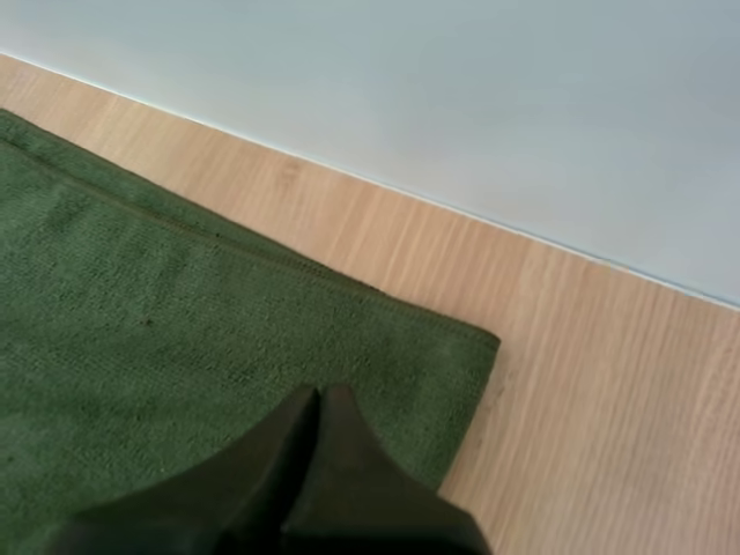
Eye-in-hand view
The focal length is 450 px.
Does the surface at (708, 527) lie farther from the camera than the surface at (227, 193)? Yes or no?

no

what is distance between the surface at (532, 213) and the surface at (708, 527)

Somewhere around 5.4 inches.

Which is farther away in this picture, the surface at (316, 126) or the surface at (30, 103)?

I think the surface at (30, 103).

Can you tell how far the surface at (555, 365) is from the camera?

Roughly 7.5 inches from the viewpoint.

Depth of the surface at (541, 411) from the viewer?

7.3 inches from the camera.

What's the camera depth reading for the surface at (532, 213)?

The surface at (532, 213) sits about 7.7 inches away.

Can you estimate how far the surface at (541, 411) is from the surface at (555, 365)?

0.8 inches or so.

